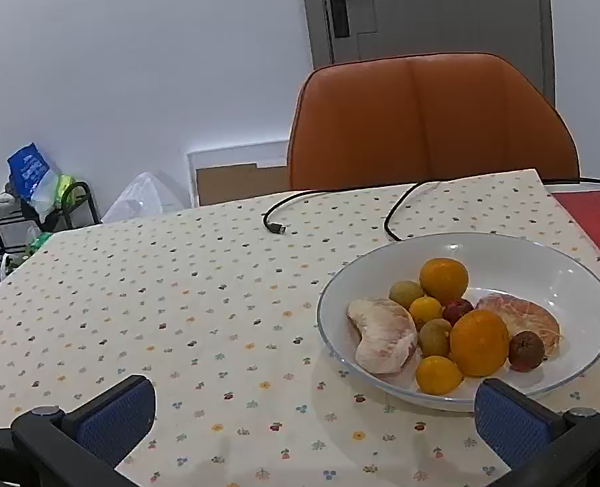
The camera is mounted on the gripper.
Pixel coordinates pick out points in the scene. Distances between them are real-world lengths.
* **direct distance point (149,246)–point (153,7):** 57 in
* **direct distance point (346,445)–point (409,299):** 5 in
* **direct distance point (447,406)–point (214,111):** 68 in
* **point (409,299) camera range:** 15 in
